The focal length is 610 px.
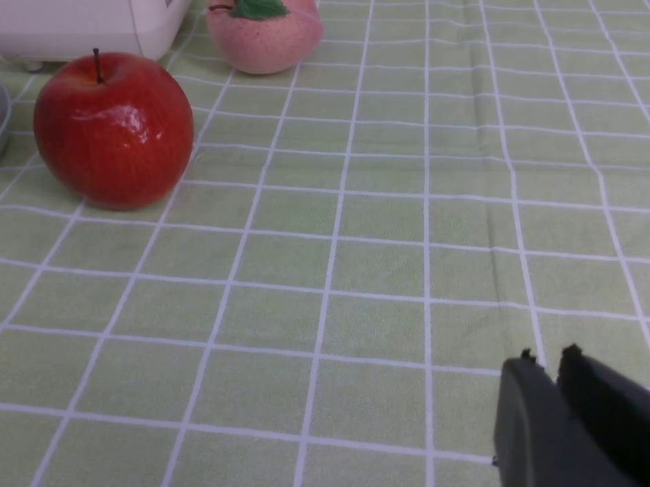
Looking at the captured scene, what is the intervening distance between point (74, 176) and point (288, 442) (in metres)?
0.175

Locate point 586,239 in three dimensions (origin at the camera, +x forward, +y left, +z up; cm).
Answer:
(31.9, -13.4, 0.2)

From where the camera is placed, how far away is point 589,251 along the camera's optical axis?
0.313 m

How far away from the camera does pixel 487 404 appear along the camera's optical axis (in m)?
0.249

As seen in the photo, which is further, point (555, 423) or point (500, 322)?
point (500, 322)

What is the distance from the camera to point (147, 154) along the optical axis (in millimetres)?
306

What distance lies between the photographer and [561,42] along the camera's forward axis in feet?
1.595

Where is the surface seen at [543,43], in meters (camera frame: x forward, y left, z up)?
(0.485, -0.168, 0.154)

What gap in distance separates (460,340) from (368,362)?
42mm

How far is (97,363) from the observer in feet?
0.865

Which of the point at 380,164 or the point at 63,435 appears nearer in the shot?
the point at 63,435

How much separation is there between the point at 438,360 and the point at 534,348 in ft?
0.140

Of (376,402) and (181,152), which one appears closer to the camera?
(376,402)

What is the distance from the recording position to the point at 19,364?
26.3 cm

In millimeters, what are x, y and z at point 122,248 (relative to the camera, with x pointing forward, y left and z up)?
(317, 105, -3)

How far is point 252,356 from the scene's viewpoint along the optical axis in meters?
0.266

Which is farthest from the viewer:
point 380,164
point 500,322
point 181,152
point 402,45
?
point 402,45

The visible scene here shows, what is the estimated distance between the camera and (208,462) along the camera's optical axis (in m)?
0.230

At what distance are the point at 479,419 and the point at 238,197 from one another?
0.588 feet

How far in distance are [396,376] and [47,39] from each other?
337 millimetres

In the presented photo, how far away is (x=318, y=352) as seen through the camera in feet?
0.879

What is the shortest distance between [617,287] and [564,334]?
1.70 inches

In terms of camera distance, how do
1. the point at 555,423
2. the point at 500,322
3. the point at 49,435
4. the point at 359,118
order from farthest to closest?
the point at 359,118, the point at 500,322, the point at 49,435, the point at 555,423
